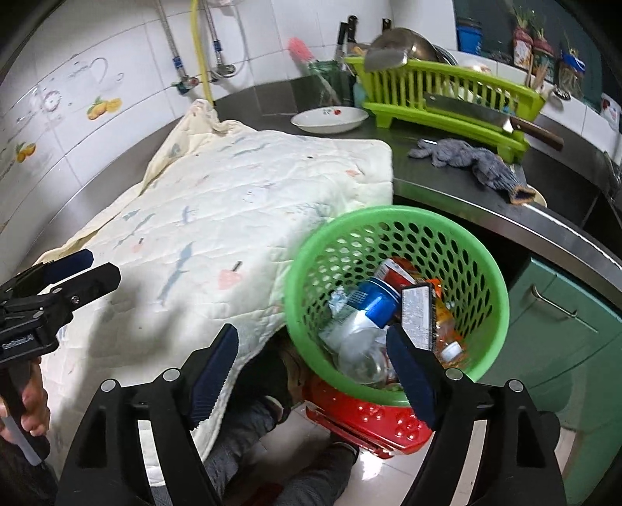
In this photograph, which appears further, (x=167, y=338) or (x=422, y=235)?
(x=422, y=235)

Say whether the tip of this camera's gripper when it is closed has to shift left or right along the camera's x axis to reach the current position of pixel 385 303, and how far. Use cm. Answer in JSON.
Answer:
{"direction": "right", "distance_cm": 9.2}

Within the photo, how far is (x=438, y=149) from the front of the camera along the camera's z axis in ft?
1.11

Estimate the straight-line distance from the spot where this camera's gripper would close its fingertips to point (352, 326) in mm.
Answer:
161

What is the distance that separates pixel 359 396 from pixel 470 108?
49.9 cm

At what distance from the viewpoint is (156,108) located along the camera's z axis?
452mm

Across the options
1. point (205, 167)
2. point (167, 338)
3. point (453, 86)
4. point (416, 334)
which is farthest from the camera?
point (205, 167)

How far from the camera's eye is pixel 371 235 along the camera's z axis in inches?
13.91

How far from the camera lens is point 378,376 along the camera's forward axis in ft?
0.86

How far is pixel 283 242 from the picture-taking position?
27.9 centimetres

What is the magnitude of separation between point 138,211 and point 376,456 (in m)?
1.00

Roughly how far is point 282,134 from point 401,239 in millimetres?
364

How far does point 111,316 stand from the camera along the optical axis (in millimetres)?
233

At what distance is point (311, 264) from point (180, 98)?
0.64m

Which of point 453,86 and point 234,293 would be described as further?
point 453,86

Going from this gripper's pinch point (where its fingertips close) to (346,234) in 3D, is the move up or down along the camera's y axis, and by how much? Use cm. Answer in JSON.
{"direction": "up", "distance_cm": 8.0}

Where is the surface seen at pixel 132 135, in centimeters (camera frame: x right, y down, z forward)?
(-47.0, -34.2, 43.4)

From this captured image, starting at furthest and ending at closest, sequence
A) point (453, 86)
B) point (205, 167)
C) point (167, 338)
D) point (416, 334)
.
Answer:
point (205, 167) > point (453, 86) > point (416, 334) > point (167, 338)

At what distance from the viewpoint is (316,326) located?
31.9 centimetres

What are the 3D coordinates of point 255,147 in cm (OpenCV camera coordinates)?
(-11.7, -25.3, 46.5)

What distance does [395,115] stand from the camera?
432 mm

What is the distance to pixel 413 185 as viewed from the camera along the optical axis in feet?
1.05

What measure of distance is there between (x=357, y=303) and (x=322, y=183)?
0.17m

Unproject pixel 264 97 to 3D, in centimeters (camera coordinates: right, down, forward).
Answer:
(-15.5, -56.8, 65.8)

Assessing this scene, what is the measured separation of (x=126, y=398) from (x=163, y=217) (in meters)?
0.38

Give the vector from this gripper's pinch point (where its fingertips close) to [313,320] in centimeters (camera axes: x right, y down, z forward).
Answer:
(0.4, 3.8, 18.7)

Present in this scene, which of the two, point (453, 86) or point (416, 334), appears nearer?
point (416, 334)
